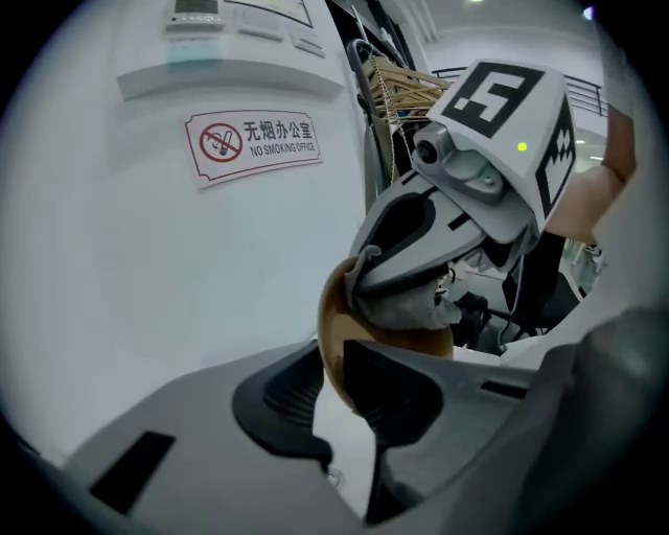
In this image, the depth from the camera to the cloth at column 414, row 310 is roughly 104 mm.
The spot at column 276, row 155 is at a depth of 241 mm.
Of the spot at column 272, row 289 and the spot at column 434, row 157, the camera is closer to the spot at column 434, row 157.
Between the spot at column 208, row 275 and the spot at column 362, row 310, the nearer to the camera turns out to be the spot at column 362, row 310.
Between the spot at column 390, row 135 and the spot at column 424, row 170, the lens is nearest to the spot at column 424, row 170.
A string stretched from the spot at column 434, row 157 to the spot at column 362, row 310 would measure 129 mm.
